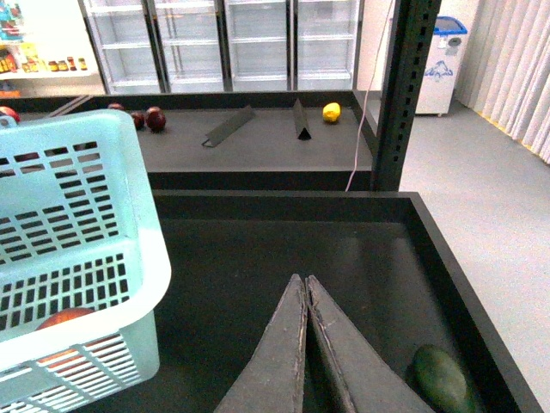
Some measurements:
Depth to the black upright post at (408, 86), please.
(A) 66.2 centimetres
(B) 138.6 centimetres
A
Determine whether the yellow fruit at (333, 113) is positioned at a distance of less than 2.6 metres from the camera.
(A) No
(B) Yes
B
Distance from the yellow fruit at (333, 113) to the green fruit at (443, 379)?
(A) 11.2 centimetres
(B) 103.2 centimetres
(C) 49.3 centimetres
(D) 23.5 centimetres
B
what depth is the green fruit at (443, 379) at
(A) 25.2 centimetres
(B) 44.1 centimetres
B
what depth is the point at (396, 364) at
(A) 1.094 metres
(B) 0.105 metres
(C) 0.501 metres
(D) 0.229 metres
C
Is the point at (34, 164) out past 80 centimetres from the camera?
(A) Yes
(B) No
B
